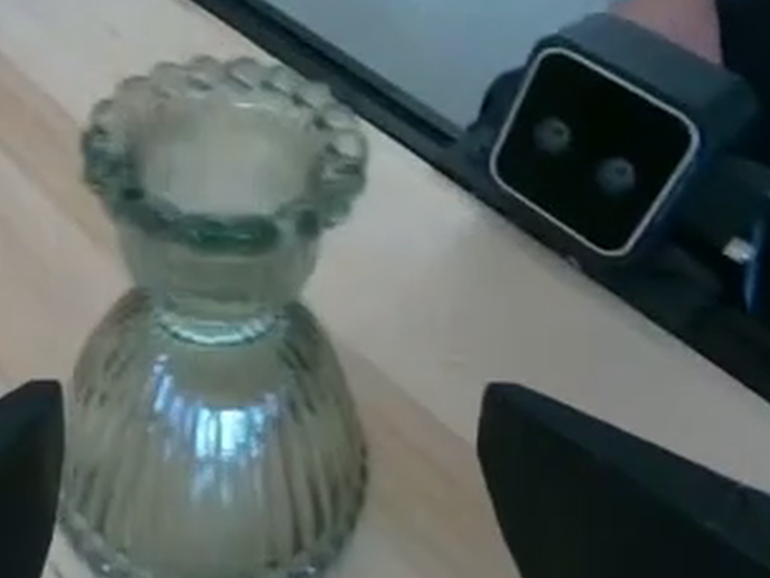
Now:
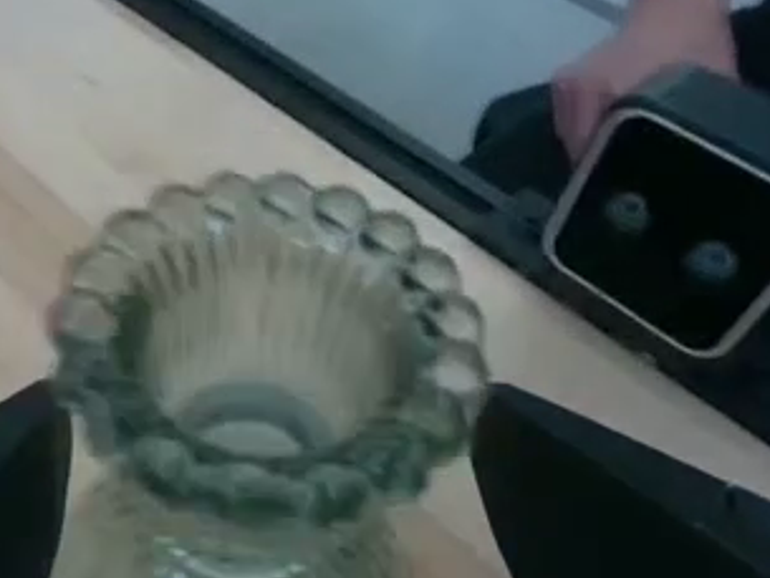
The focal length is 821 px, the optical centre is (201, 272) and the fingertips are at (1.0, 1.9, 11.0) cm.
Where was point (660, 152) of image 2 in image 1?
[576, 84]
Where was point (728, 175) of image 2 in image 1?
[625, 99]
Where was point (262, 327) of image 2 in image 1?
[224, 161]
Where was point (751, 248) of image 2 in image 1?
[646, 162]
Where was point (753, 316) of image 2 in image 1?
[648, 219]
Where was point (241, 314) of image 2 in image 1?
[211, 152]
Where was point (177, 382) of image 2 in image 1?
[166, 189]
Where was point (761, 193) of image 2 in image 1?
[650, 114]
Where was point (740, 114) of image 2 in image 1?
[636, 48]
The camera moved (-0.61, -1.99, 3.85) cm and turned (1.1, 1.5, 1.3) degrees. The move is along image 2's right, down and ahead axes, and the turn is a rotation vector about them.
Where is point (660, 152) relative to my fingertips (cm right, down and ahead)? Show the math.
Same point in image 1: (576, 84)
Lens distortion: small
Corrected for the turn = (576, 84) rotated by (-1.1, -1.5, -1.3) degrees = (545, 94)
Shift in x = 545 − 660 = -115 px
Pixels from centre = 545 − 201 = 344 px
Depth = (focal length × move right − pixels from centre × move ahead) ÷ shift = (821 × (-0.61) − 344 × 3.85) ÷ (-115) = (-500.81 − 1324.4) ÷ (-115) = -1825.21 ÷ (-115) = 15.9 cm
Right of the camera = (x − centre x) × depth ÷ focal length = (660 − 201) × 15.9 ÷ 821 = 8.9 cm
Down from the camera = (y − centre y) × depth ÷ focal length = (152 − 272) × 15.9 ÷ 821 = -2.3 cm
From the fingertips = (right, down, depth) − fingertips = (8.9, -2.3, 15.9) − (1.0, 1.9, 11.0) = (7.9, -4.2, 4.9) cm
Is that point where the fingertips would close? no
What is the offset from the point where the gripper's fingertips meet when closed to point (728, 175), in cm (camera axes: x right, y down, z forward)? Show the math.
Same point in image 1: (625, 99)
Lens distortion: small
Corrected for the turn = (625, 99) rotated by (-1.1, -1.5, -1.3) degrees = (593, 108)
Shift in x = 593 − 728 = -135 px
Pixels from centre = 593 − 201 = 392 px
Depth = (focal length × move right − pixels from centre × move ahead) ÷ shift = (821 × (-0.61) − 392 × 3.85) ÷ (-135) = (-500.81 − 1509.2) ÷ (-135) = -2010.01 ÷ (-135) = 14.9 cm
Right of the camera = (x − centre x) × depth ÷ focal length = (728 − 201) × 14.9 ÷ 821 = 9.6 cm
Down from the camera = (y − centre y) × depth ÷ focal length = (175 − 272) × 14.9 ÷ 821 = -1.8 cm
From the fingertips = (right, down, depth) − fingertips = (9.6, -1.8, 14.9) − (1.0, 1.9, 11.0) = (8.6, -3.7, 3.9) cm
Is that point where the fingertips would close? no
